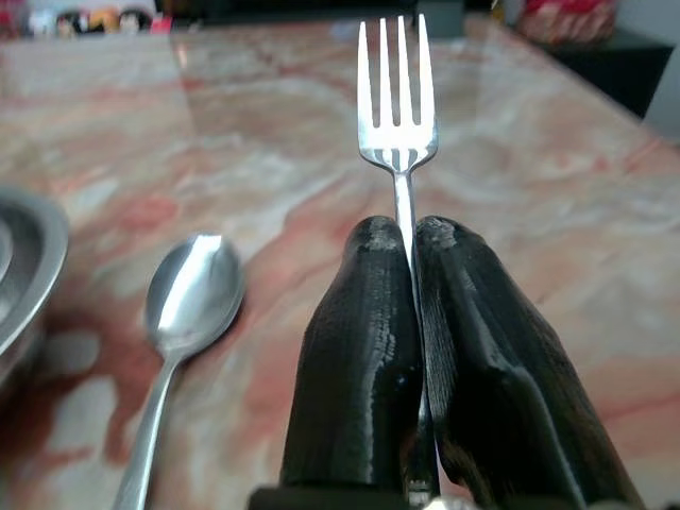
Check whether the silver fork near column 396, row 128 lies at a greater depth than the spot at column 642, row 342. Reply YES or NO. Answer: NO.
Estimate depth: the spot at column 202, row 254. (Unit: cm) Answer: 18.2 cm.
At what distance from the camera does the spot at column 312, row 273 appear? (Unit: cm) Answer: 19.6 cm.
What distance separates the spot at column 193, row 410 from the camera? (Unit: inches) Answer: 5.6 in.
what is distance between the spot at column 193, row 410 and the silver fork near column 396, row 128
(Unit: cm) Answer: 11.2 cm.
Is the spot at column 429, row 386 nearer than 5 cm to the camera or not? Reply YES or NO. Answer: NO.
